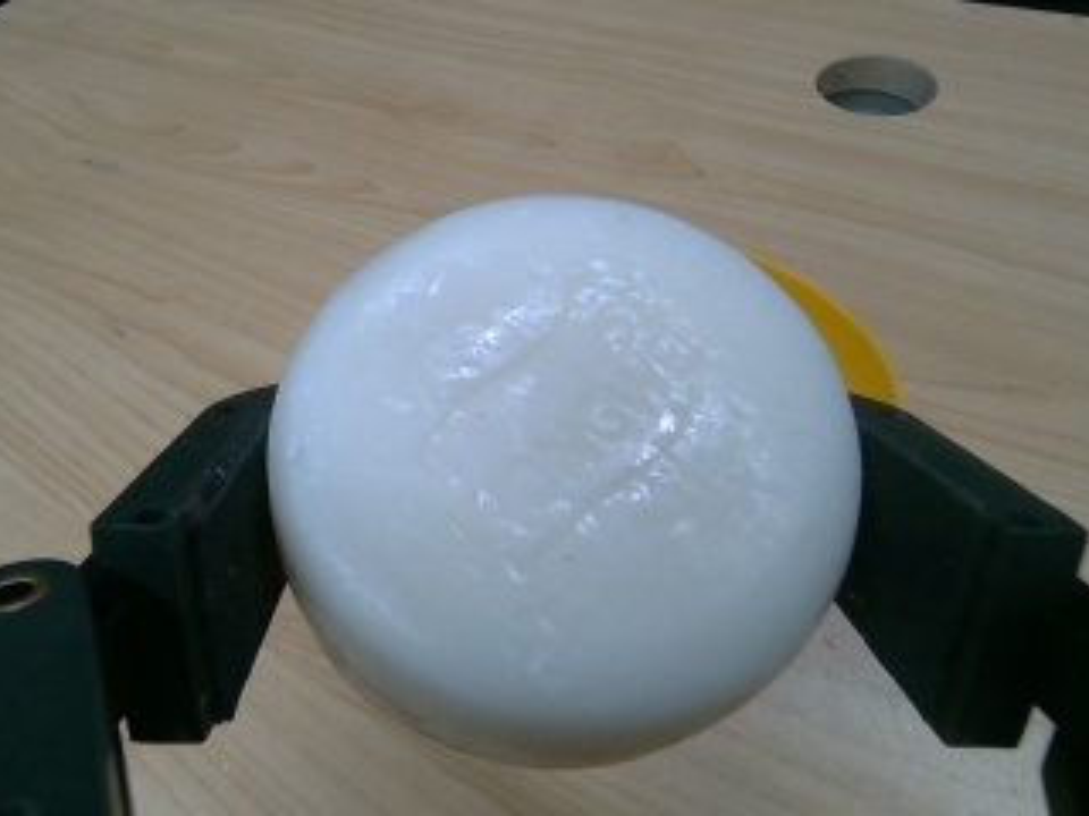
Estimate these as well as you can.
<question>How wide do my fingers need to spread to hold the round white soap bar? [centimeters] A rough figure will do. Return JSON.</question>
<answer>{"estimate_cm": 6}</answer>
